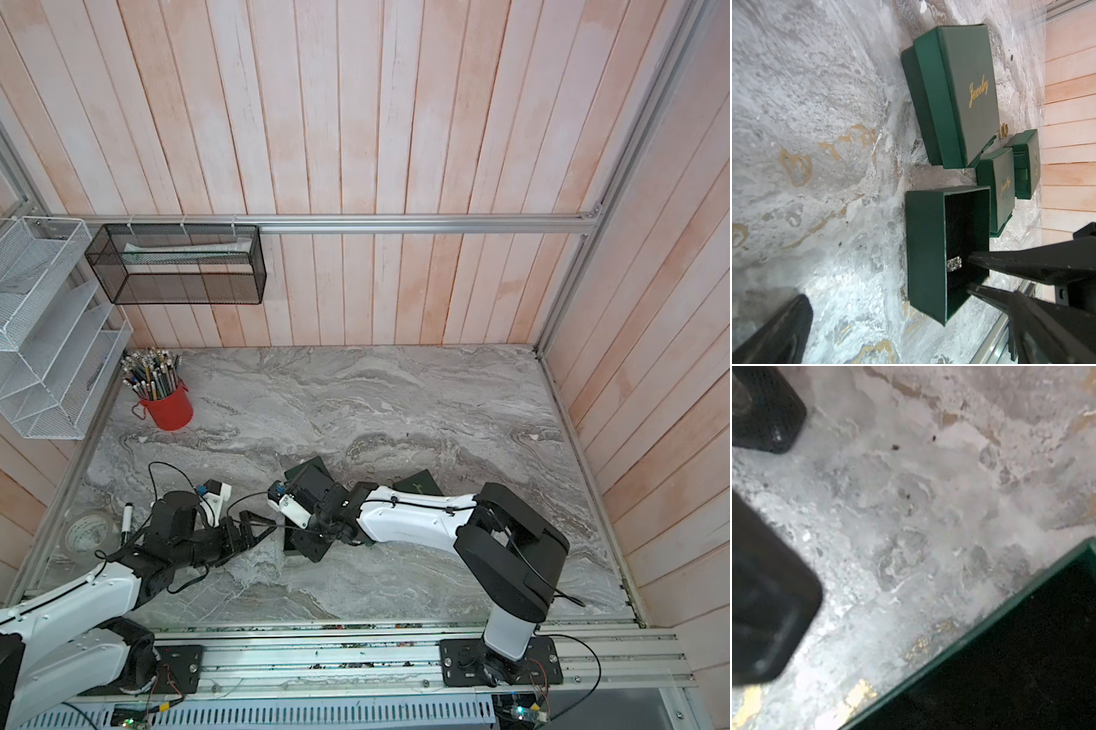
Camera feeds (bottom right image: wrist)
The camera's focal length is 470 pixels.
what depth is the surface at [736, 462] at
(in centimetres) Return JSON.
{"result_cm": 14.7}

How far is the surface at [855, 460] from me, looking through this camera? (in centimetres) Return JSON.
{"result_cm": 13.9}

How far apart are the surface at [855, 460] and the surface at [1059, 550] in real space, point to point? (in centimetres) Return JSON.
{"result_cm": 6.2}

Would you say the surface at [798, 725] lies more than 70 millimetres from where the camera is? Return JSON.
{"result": true}

